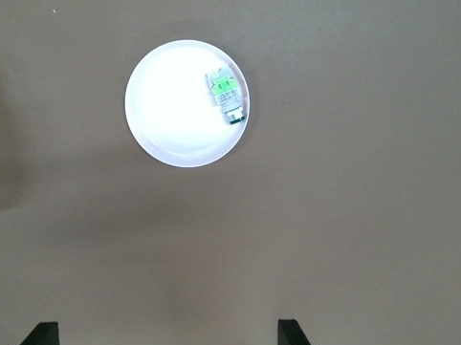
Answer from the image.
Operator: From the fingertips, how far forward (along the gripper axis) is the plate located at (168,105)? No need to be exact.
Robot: roughly 41cm
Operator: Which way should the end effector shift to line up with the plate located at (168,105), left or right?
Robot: left
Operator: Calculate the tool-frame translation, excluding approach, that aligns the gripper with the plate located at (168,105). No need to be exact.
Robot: left by 2cm, up by 14cm
